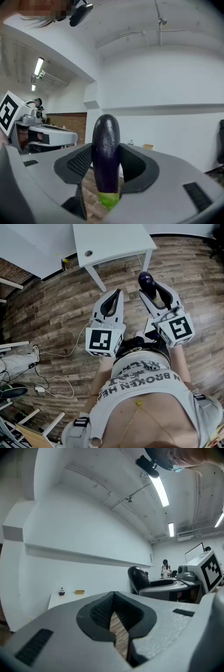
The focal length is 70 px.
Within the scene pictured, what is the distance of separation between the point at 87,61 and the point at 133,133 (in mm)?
1992

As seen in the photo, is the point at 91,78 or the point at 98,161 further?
the point at 91,78

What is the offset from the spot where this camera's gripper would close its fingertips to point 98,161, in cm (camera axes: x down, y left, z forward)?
(2.9, 0.5, -1.5)

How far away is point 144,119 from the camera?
4.109ft

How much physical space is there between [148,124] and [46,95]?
750.7 centimetres

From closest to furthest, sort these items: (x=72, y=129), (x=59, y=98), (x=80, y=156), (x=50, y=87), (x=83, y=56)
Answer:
(x=80, y=156), (x=83, y=56), (x=72, y=129), (x=59, y=98), (x=50, y=87)

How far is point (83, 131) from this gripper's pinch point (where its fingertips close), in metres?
2.158

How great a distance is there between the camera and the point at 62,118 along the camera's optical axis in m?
2.766

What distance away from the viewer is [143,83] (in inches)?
48.03

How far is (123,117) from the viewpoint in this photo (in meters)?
1.449

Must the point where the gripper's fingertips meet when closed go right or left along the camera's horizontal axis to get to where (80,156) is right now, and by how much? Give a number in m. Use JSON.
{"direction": "left", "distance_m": 0.023}

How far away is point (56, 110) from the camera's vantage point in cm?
301.7

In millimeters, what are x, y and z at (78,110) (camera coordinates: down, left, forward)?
(-35, 1135, 2040)

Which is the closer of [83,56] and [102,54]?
[83,56]

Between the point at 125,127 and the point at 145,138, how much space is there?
0.445 m

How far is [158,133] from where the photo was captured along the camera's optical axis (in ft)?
3.570

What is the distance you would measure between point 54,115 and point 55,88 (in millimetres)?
2016

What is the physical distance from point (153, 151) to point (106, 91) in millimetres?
1626

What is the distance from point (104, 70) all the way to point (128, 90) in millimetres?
1045

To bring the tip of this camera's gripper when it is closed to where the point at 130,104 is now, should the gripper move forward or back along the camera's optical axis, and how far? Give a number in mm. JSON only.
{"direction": "forward", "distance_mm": 1162}

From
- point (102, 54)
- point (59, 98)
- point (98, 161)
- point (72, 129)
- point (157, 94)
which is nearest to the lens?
point (98, 161)

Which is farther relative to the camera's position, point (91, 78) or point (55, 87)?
point (55, 87)

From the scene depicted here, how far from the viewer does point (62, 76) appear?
8.582ft

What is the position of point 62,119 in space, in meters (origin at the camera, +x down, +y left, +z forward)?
(0.410, 2.407, 2.728)

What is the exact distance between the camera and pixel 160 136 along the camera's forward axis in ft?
3.485

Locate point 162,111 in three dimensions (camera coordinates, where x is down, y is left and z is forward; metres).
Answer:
(-0.002, -0.968, 1.123)

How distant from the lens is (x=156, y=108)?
1185 mm
